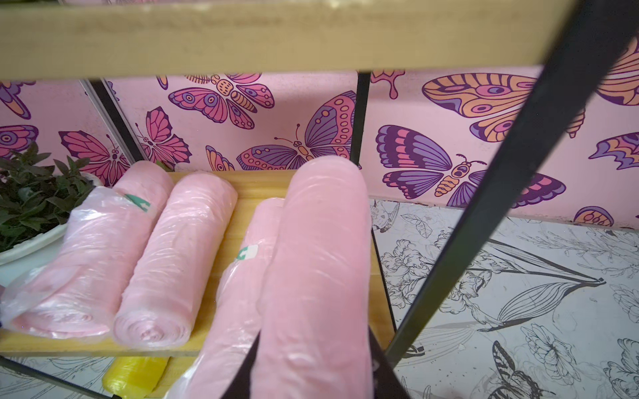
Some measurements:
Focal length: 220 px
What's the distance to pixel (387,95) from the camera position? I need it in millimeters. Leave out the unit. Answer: 417
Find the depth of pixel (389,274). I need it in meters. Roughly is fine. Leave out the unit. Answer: 0.38
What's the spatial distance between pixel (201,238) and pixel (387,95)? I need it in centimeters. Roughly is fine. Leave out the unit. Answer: 39
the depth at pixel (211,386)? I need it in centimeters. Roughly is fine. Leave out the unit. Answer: 11
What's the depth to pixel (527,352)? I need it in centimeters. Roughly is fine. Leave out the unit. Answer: 30
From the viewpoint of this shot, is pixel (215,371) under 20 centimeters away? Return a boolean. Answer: true
